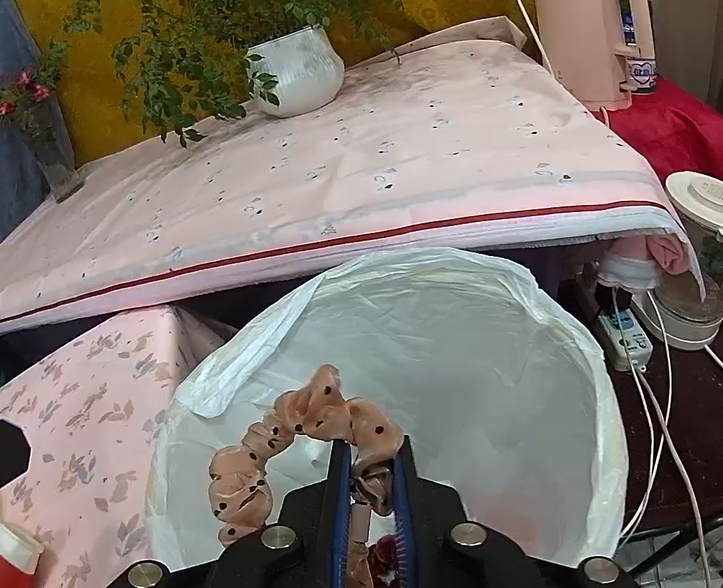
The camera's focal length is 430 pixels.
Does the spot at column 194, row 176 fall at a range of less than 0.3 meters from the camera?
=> nope
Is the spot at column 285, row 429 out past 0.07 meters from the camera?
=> yep
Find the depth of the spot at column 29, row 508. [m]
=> Around 0.229 meters.
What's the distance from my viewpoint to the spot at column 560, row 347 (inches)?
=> It's about 8.2 inches away.
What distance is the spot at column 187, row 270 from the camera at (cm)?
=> About 35.9 centimeters from the camera.
